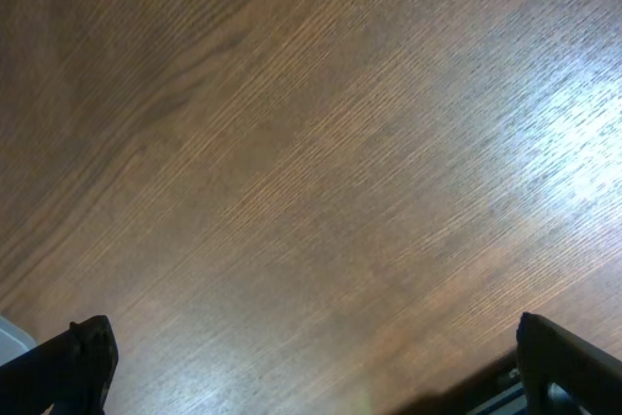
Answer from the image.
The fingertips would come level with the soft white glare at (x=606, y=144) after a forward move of 17.3 cm.
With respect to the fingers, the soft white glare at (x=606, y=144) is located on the right.
